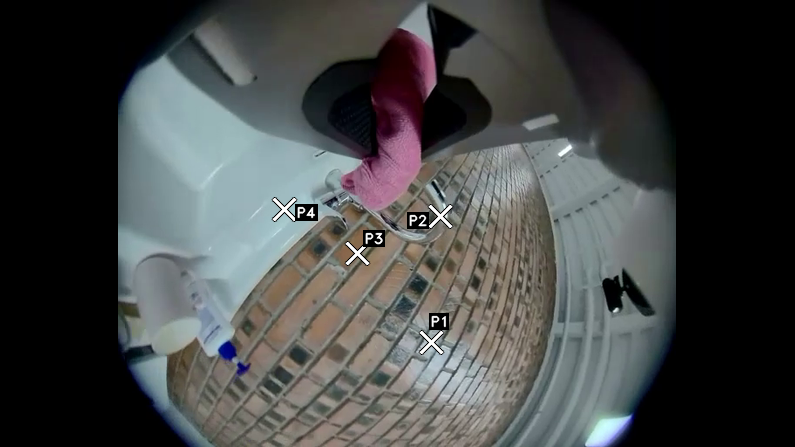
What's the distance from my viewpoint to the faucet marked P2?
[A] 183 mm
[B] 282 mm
[A] 183 mm
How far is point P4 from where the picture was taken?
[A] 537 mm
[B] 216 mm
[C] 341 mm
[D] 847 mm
[B] 216 mm
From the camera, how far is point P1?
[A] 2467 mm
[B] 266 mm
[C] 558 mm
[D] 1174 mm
[B] 266 mm
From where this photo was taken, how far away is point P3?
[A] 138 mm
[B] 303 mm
[B] 303 mm
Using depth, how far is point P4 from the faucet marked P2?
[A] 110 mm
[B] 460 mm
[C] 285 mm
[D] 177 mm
[C] 285 mm
